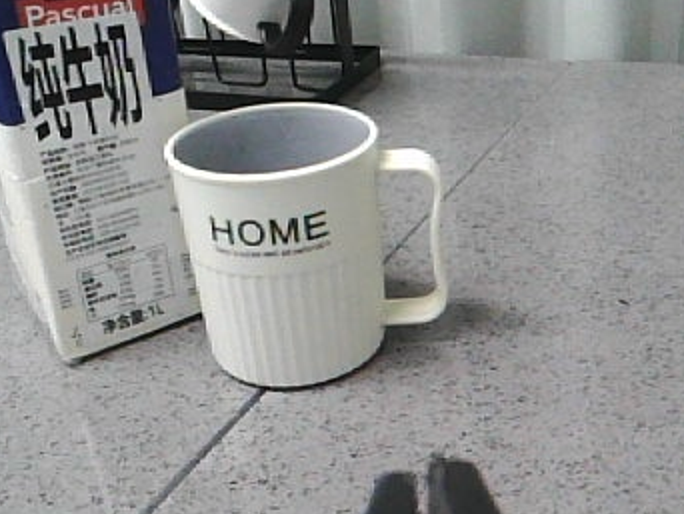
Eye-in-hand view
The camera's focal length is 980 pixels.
Q: Give me the range from the camera to the cup seen at 285,243. (Unit: cm) Format: JSON
A: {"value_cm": 36.9}
Q: Of point 265,297 and point 617,29, which has the smaller depth? Format: JSON
A: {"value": "point 265,297"}
Q: From the camera's point of view, is point 257,83 or point 171,371 farther away? Format: JSON
A: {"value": "point 257,83"}
Q: At what distance from the camera does the milk seen at 69,109 appear? (Unit: cm) Format: JSON
A: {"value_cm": 39.1}
